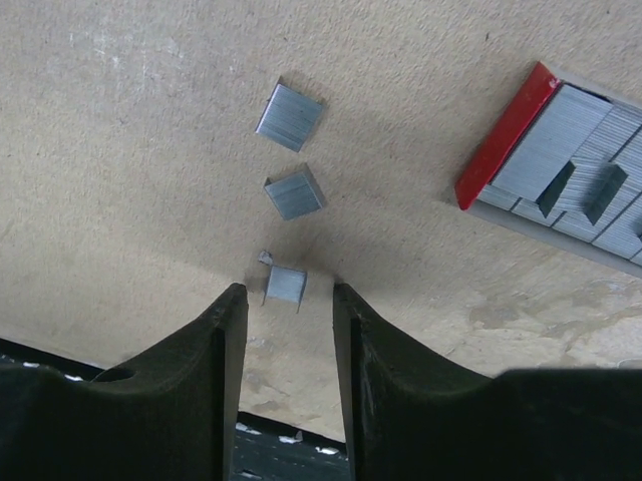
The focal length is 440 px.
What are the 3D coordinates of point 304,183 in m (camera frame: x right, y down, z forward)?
(-0.005, -0.016, 0.121)

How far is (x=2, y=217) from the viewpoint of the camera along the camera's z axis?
14.5cm

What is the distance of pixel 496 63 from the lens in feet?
0.34

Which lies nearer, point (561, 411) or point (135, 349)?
point (561, 411)

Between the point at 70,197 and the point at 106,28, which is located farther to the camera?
the point at 70,197

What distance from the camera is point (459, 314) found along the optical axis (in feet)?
0.50

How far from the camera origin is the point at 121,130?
0.399 feet

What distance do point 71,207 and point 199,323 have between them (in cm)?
7.2

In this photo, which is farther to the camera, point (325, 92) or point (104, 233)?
point (104, 233)

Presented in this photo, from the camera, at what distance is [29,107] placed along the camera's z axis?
11.9cm

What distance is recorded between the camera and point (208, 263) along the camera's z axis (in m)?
0.15

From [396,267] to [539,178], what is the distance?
51 mm

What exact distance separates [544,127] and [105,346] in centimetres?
18.2

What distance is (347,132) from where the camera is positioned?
4.61 inches

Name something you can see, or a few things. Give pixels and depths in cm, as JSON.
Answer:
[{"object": "tabletop", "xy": [61, 150], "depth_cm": 12.7}, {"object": "staples", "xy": [294, 193], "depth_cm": 12.3}, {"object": "tiny scrap", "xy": [266, 258], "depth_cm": 14.6}, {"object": "box", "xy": [504, 135], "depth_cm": 10.6}]

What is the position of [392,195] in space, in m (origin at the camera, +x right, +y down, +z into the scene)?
(0.020, -0.013, 0.127)

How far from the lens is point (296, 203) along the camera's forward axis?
12.5 cm

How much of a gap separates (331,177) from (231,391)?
0.06m
